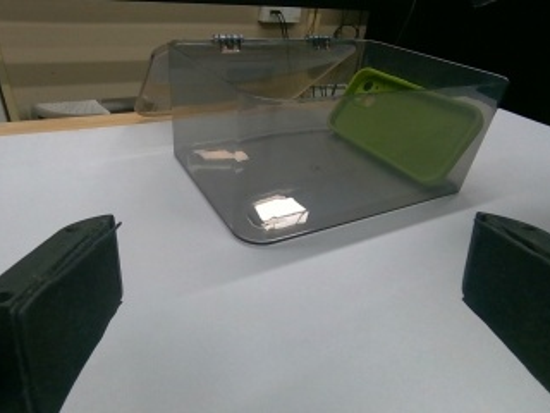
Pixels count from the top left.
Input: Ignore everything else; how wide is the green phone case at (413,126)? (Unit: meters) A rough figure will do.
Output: 0.05
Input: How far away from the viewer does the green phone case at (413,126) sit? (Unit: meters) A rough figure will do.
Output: 0.25
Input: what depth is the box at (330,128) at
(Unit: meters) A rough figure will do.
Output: 0.22
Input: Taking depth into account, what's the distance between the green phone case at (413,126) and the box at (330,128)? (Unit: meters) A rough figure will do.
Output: 0.07
